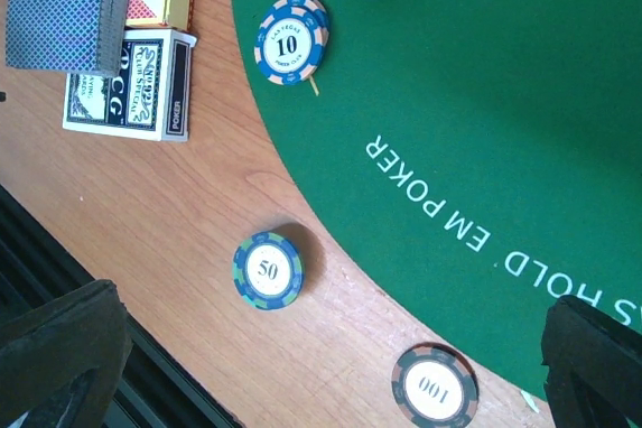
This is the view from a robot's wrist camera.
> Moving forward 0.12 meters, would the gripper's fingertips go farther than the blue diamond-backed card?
No.
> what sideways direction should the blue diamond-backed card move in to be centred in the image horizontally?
Right.
